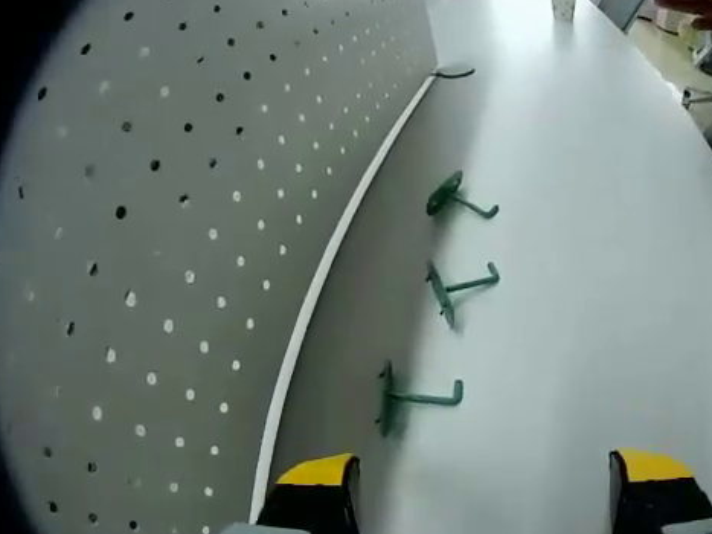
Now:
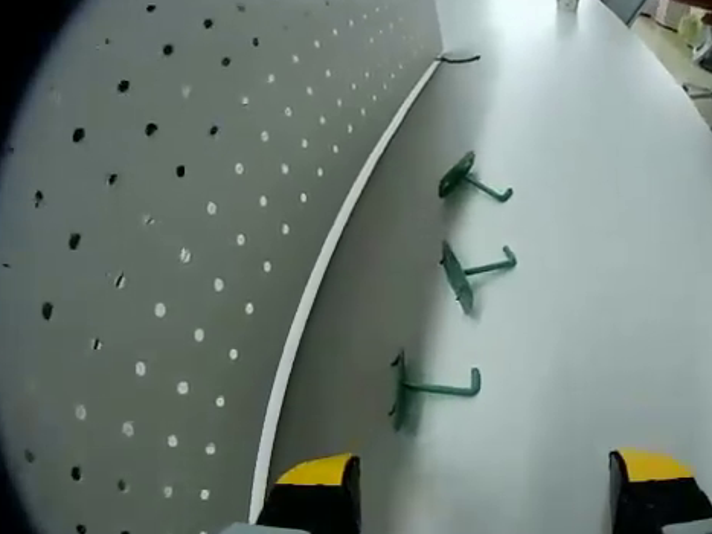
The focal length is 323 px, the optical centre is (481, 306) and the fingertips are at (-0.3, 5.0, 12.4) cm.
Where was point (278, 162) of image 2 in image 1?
[274, 187]
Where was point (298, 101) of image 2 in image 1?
[291, 128]
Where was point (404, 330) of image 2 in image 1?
[395, 342]
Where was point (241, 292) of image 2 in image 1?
[242, 308]
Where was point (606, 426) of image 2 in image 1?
[599, 431]
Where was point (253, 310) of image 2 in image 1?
[254, 325]
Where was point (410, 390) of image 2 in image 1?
[395, 400]
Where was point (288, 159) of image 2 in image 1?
[284, 183]
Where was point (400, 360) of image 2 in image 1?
[387, 372]
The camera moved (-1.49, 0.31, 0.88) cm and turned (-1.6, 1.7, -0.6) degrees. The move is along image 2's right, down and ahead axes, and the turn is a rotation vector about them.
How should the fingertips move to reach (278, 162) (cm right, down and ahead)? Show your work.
Same point in image 1: (274, 187)
Lens distortion: significant, but it mostly cancels in the depth
With the camera's turn undone = (274, 187) rotated by (1.6, -1.7, 0.6) degrees = (259, 172)
Shift in x = 259 - 278 = -19 px
Pixels from centre = 259 - 481 = -222 px
Depth = (focal length · move right - pixels from centre · move ahead) / shift = (323 · (-1.49) - (-222) · 0.88) / (-19) = (-481.27 - (-195.36)) / (-19) = -285.91 / (-19) = 15.0 cm
Right of the camera ≈ -12.1 cm
Down from the camera ≈ -8.5 cm
Offset = (right, down, depth) - fingertips = (-12.1, -8.5, 15.0) - (-0.3, 5.0, 12.4) = (-11.8, -13.5, 2.6) cm
Would closing now pinch that exact spot? no
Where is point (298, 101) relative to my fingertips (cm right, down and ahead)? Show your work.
Same point in image 1: (291, 128)
Lens distortion: significant, but it mostly cancels in the depth
With the camera's turn undone = (291, 128) rotated by (1.6, -1.7, 0.6) degrees = (277, 111)
Shift in x = 277 - 298 = -21 px
Pixels from centre = 277 - 481 = -204 px
Depth = (focal length · move right - pixels from centre · move ahead) / shift = (323 · (-1.49) - (-204) · 0.88) / (-21) = (-481.27 - (-179.52)) / (-21) = -301.75 / (-21) = 14.4 cm
Right of the camera ≈ -11.3 cm
Down from the camera ≈ -12.6 cm
Offset = (right, down, depth) - fingertips = (-11.3, -12.6, 14.4) - (-0.3, 5.0, 12.4) = (-11.0, -17.6, 2.0) cm
Would closing now pinch that exact spot? no
